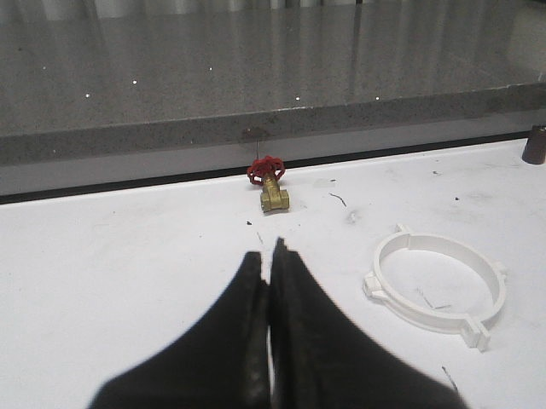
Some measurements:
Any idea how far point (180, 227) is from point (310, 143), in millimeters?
223 mm

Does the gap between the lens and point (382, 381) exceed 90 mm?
nope

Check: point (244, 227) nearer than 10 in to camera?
nope

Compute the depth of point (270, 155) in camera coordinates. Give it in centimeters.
60.4 cm

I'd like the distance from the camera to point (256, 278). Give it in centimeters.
10.6 cm

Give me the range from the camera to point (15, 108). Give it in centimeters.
57.4 cm

